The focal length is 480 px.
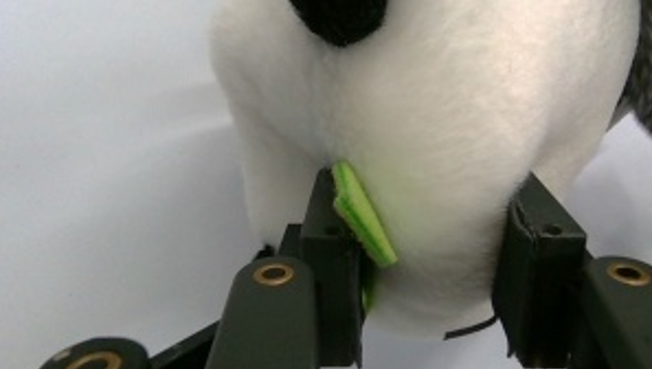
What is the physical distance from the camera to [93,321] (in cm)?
15.0

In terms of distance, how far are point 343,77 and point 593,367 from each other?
6.9 centimetres

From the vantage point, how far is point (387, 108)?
0.317 ft

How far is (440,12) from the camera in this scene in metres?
0.09

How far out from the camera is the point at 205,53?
216mm

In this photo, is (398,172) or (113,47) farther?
(113,47)

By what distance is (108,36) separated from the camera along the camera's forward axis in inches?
7.93

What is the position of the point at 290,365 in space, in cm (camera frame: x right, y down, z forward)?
(-0.4, 2.1, 5.5)

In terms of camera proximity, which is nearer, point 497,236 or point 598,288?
point 598,288

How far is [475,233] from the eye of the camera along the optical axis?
0.09 meters

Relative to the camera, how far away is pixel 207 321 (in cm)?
16.1

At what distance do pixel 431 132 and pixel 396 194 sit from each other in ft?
0.04

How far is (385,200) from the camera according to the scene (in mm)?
86

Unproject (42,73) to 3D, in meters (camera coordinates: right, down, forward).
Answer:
(-0.102, -0.040, 0.183)

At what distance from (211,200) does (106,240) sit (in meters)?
0.04

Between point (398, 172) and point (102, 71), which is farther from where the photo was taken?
point (102, 71)

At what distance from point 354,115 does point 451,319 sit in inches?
1.91
